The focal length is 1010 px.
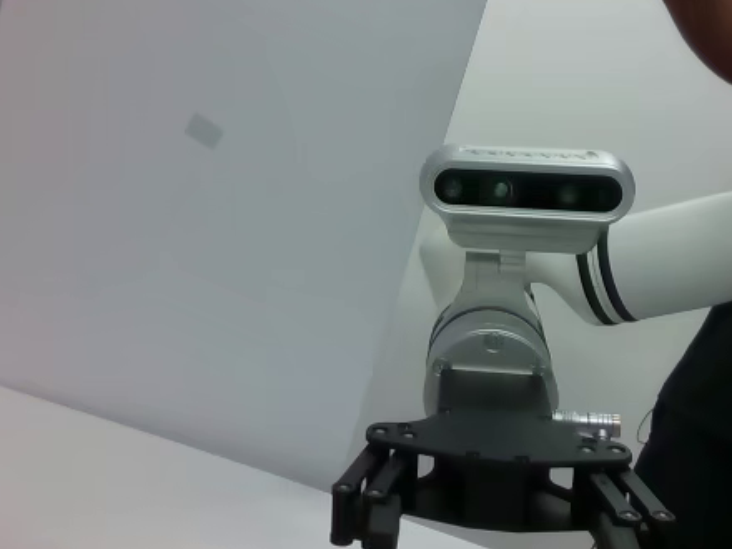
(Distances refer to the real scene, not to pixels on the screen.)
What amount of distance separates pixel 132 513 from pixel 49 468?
0.078 m

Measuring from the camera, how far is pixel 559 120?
62.70 inches

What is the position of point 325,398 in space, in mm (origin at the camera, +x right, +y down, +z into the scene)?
(-35, 108, 882)

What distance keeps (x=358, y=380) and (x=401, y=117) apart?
23.0cm

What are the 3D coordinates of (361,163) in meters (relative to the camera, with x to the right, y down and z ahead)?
(-0.004, -0.095, 0.867)

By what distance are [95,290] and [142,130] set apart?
0.145 meters

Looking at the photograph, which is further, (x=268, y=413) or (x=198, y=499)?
(x=268, y=413)

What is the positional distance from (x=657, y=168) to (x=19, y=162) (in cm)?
105.0

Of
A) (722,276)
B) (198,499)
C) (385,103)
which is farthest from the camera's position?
(385,103)

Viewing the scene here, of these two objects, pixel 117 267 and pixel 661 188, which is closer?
pixel 117 267

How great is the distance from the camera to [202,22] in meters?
0.864

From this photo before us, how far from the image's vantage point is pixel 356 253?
0.873m

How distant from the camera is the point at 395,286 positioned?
0.873 m

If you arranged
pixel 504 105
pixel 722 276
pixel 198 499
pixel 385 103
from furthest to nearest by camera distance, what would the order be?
pixel 504 105
pixel 385 103
pixel 198 499
pixel 722 276

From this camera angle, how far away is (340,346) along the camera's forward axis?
0.879 metres

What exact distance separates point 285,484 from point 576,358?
988 millimetres

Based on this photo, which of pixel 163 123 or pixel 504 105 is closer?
pixel 163 123

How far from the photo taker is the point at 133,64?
0.870 metres

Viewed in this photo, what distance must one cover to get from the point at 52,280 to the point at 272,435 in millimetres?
234

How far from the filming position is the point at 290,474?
88.2 cm

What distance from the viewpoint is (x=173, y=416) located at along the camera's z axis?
34.80 inches

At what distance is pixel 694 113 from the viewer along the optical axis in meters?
1.593

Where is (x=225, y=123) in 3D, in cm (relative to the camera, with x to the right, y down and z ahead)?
(-12.1, -13.0, 87.0)
